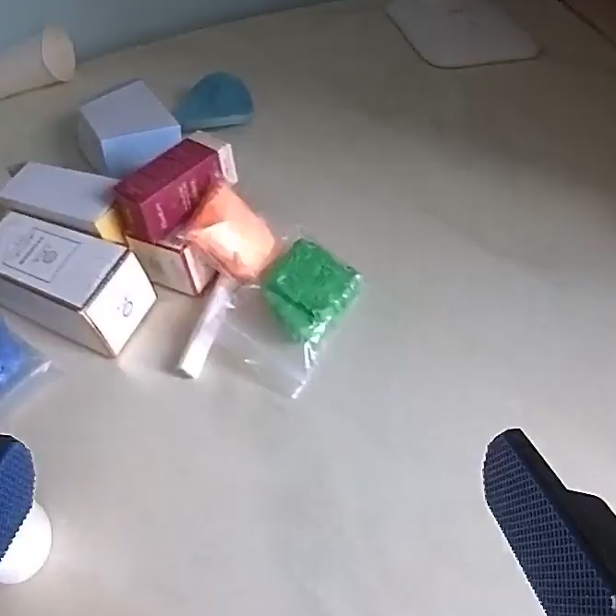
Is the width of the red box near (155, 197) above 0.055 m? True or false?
False
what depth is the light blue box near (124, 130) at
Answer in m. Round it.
0.40 m
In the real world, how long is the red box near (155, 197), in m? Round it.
0.07 m
